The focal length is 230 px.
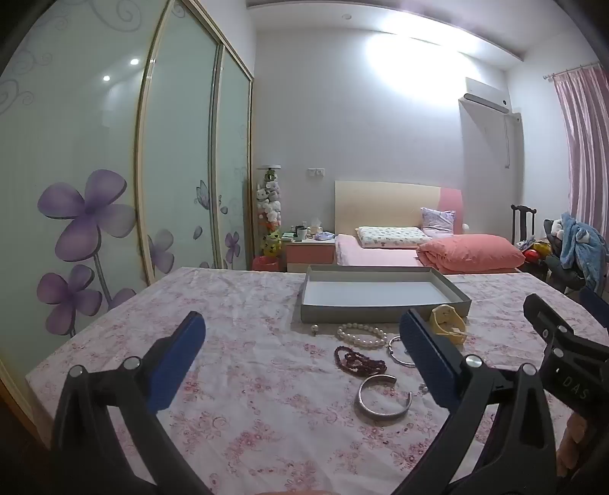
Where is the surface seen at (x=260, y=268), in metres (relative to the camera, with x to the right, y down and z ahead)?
(-0.399, 0.183, 2.139)

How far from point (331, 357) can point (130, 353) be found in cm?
30.5

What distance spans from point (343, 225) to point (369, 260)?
77.1 cm

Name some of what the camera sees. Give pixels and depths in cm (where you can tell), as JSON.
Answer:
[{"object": "silver cuff", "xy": [383, 398], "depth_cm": 21.7}, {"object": "yellow watch", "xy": [447, 322], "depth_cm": 34.9}, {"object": "thin ring bangle", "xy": [398, 352]}]

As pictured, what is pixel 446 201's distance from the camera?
218.6 centimetres

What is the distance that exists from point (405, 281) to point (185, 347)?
553 mm

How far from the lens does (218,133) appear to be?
152.4 cm

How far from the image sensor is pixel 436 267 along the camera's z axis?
1360 mm

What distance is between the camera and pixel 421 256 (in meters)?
1.592

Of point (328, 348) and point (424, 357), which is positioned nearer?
point (424, 357)

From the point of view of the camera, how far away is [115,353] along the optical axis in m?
0.246

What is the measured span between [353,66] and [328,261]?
219.4 cm

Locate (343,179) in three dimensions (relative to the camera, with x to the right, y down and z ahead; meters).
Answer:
(0.401, -0.703, 2.314)

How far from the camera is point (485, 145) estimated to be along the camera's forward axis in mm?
2040

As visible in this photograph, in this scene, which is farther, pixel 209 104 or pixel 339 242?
pixel 339 242

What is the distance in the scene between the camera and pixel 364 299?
1.517 ft

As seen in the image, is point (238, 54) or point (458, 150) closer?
point (238, 54)

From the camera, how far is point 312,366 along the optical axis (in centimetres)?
28.0
